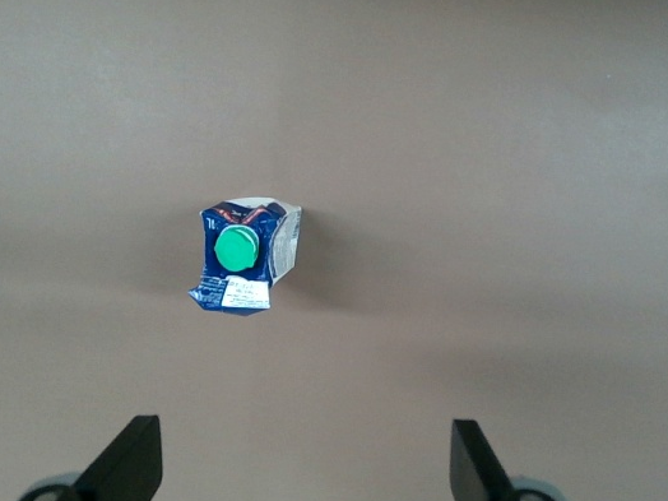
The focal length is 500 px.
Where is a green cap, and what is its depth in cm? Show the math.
Position in the image: (236, 244)
Edges: (236, 225), (236, 270)
Apparent size = 270 − 225 = 45 px
Physical size ≈ 3.3 cm
Distance from the camera = focal length × physical size ÷ apparent size = 500 × 3.3 ÷ 45 = 36.7 cm
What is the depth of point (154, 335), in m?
0.58
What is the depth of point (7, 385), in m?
0.59
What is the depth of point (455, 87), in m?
0.54
